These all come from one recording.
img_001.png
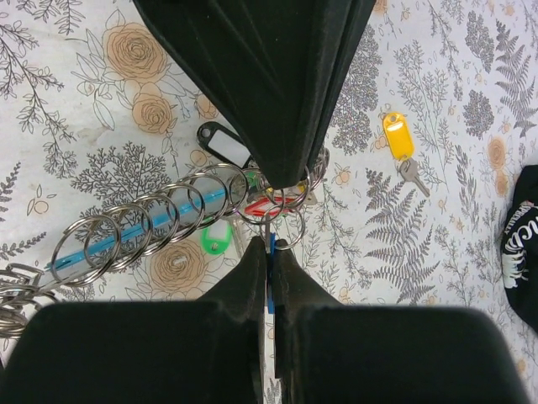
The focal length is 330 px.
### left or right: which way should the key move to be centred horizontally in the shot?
left

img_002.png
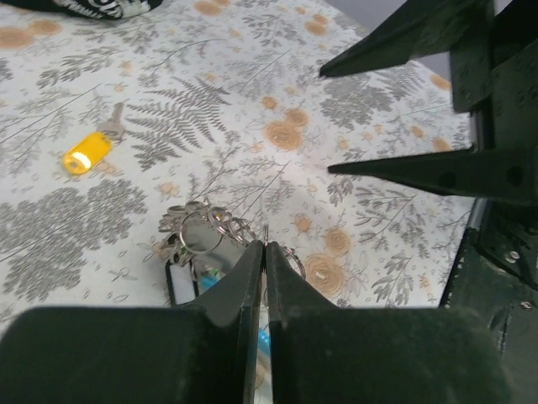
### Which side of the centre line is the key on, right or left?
left

